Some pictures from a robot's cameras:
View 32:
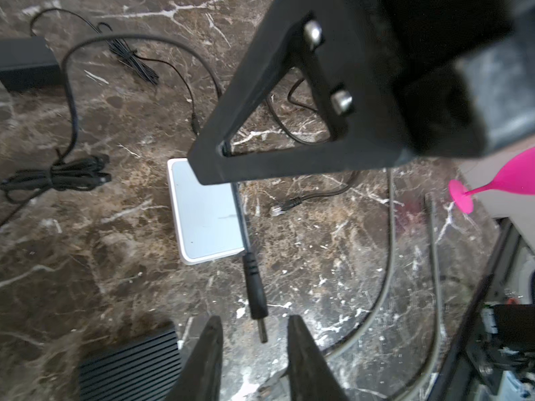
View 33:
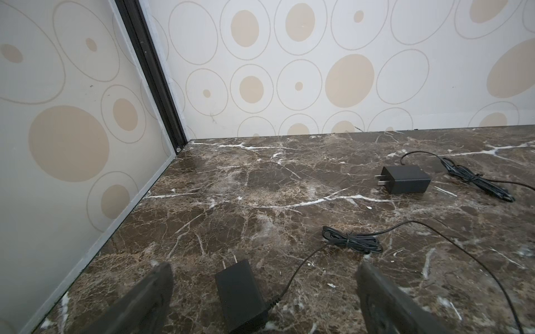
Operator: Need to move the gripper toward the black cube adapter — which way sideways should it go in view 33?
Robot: right
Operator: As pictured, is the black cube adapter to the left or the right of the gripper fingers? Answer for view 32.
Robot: left
